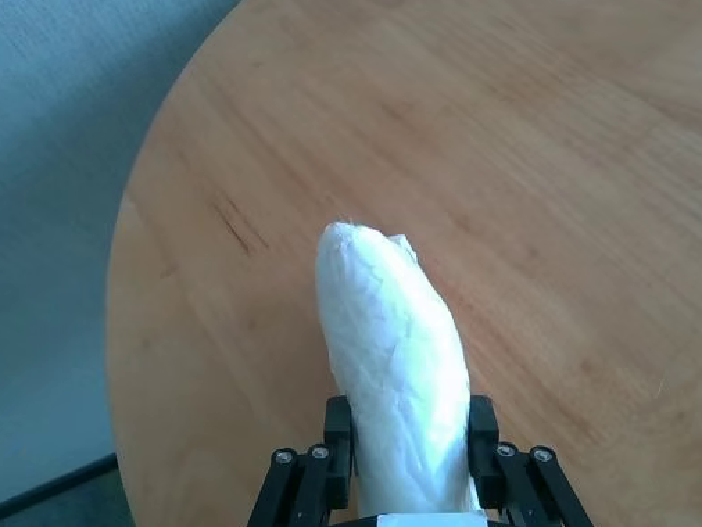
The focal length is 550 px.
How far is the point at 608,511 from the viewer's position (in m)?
0.175

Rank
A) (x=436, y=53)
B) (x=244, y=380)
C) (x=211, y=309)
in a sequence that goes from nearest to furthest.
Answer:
(x=244, y=380) < (x=211, y=309) < (x=436, y=53)

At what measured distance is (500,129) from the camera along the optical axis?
0.266m

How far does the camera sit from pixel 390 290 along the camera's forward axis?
17.5cm

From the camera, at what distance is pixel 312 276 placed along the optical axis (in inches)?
9.73

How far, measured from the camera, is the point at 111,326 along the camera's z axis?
0.852 ft

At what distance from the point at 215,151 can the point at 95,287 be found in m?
0.399

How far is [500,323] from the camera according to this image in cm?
21.6

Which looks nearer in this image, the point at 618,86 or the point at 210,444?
the point at 210,444

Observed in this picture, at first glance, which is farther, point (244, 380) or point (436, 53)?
point (436, 53)

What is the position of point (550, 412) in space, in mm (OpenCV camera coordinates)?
(72, 54, 194)

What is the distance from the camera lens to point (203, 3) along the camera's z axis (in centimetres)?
42.4

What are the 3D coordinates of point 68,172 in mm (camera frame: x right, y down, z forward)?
(-256, -82, 502)

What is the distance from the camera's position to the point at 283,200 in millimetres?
274

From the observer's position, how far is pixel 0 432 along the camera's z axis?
2.556ft

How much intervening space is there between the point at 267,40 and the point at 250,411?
0.769 feet

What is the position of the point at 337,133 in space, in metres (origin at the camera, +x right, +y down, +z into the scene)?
(-0.007, -0.069, 0.289)

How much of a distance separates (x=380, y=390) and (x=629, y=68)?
0.217 meters

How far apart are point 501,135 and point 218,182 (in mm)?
147

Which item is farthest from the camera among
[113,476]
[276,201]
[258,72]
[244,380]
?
[113,476]

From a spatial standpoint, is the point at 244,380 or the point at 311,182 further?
the point at 311,182

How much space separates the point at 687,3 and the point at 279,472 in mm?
311

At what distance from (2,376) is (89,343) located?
0.111 meters
